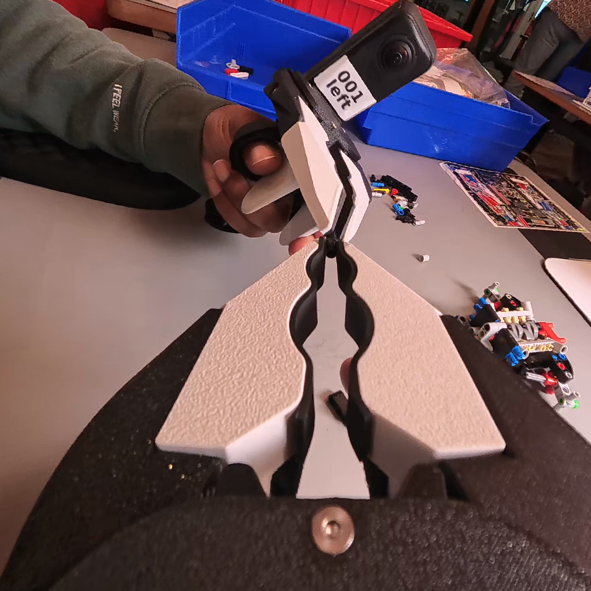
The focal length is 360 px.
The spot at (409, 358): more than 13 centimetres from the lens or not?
nope
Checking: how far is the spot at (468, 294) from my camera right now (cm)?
34 centimetres
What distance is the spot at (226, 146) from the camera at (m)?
0.25 metres
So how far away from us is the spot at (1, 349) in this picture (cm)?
22 centimetres
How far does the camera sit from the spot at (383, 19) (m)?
0.21 metres
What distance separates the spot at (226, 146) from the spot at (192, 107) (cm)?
6 centimetres
